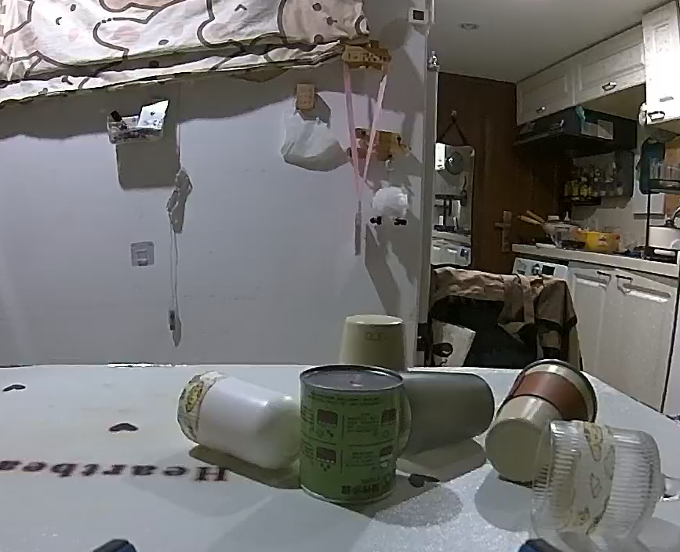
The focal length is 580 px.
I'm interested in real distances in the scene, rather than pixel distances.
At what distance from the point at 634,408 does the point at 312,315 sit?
842mm

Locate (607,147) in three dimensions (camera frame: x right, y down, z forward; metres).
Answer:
(1.465, -0.777, 2.967)

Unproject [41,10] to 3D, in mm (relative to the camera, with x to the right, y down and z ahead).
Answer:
(-710, -693, 1196)

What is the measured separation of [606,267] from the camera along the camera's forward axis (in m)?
2.358

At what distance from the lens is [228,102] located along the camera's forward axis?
129.2cm

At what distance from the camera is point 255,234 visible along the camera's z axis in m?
1.324

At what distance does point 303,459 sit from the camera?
1.273ft

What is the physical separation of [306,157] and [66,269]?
617mm

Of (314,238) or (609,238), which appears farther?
(609,238)

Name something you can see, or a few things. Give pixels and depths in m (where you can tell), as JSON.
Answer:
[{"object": "beige cup", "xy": [372, 340], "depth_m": 0.503}, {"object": "green can", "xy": [353, 434], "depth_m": 0.370}, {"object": "copper band", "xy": [552, 388]}, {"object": "ribbed stemmed glass", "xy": [602, 480]}, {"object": "white cup", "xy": [241, 423], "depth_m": 0.413}, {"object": "grey cup", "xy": [447, 411], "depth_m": 0.453}]

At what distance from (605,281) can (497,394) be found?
1.949 metres

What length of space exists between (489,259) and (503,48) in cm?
130.0

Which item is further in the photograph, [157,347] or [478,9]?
[478,9]

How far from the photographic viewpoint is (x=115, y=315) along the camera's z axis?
1.303 m

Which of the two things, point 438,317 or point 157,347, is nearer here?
point 157,347

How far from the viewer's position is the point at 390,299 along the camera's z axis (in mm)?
1361

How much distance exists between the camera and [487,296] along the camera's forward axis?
1451mm

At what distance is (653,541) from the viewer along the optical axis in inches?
12.19
